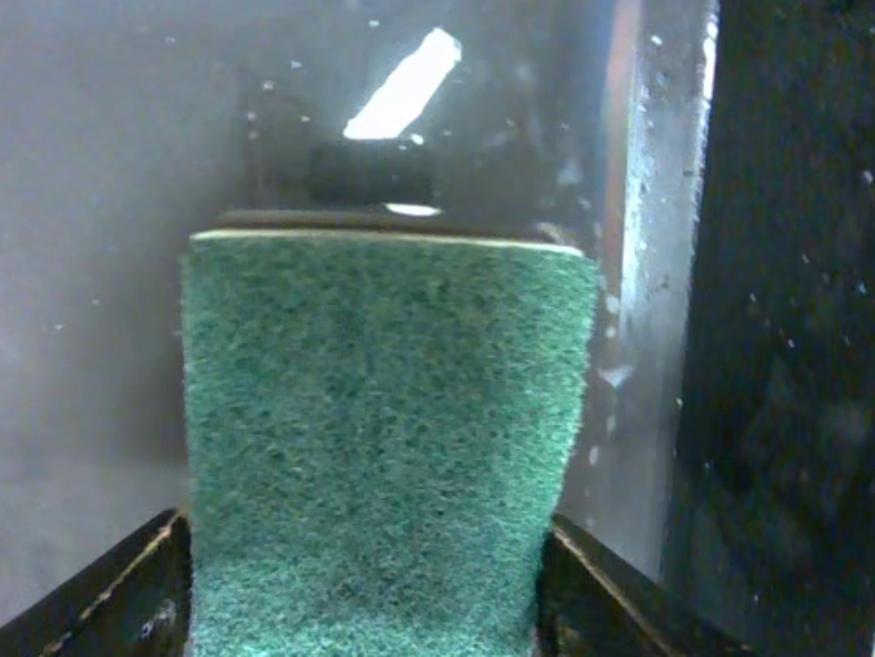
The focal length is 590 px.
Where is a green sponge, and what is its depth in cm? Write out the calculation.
Pixel: (387, 347)
Edges: (190, 443), (571, 443)
Apparent span = 571 - 190 = 381 px
Actual span ~ 5.3 cm
Depth = focal length * actual span / apparent span = 590 * 5.3 / 381 = 8.2 cm
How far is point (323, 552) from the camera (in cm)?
8.4
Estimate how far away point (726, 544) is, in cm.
10.3
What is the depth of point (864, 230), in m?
0.077
